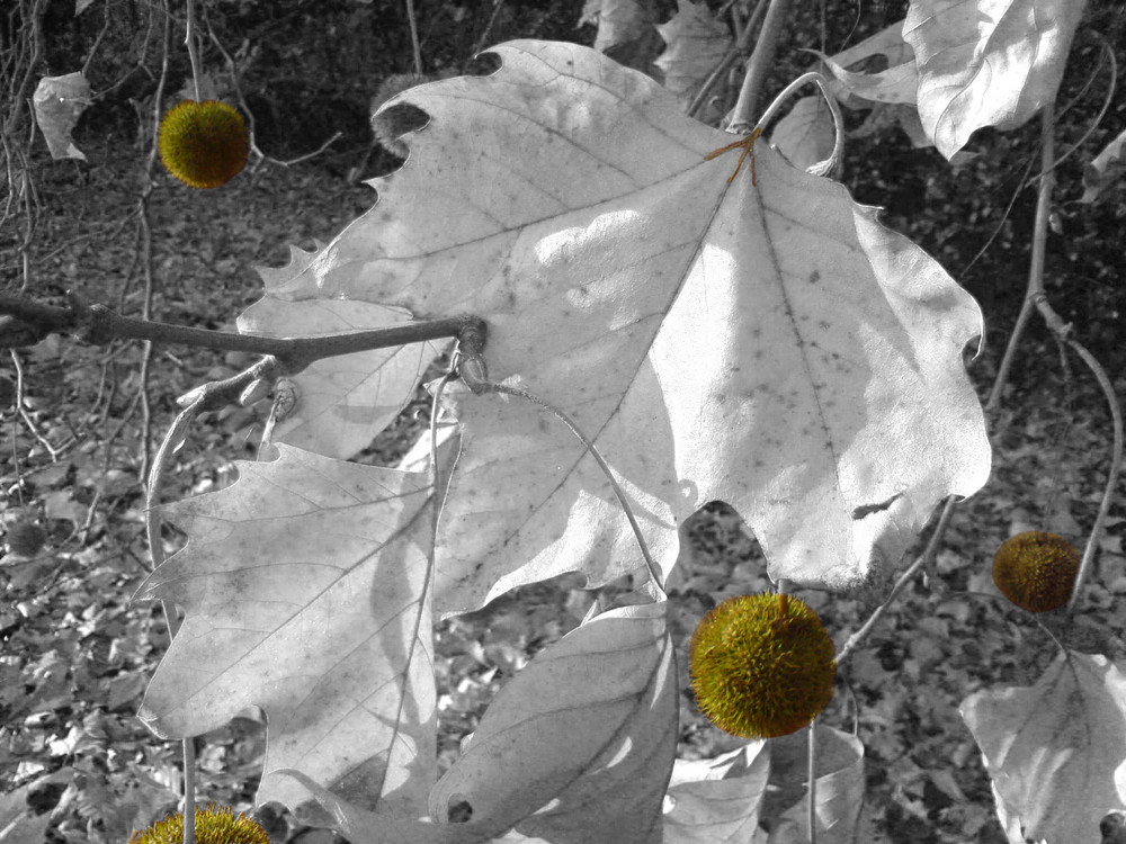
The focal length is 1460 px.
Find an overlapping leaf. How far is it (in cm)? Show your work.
Location: (661, 334)
Opposite edges: (380, 182), (971, 492)
Span in the image = sqrt((971 - 380)**2 + (492 - 182)**2) = 667 px
Physical span ~ 12.1 cm
Distance from the camera = focal length * physical span / span in the image = 1460 * 12.1 / 667 = 26.5 cm
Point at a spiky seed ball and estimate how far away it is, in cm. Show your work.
Location: (762, 665)
Opposite edges: (691, 674), (834, 655)
Span in the image = sqrt((834 - 691)**2 + (674 - 655)**2) = 144 px
Physical span ~ 3.2 cm
Distance from the camera = focal length * physical span / span in the image = 1460 * 3.2 / 144 = 32.4 cm
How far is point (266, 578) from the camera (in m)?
0.266
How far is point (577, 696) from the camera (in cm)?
23.8
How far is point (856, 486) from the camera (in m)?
0.251
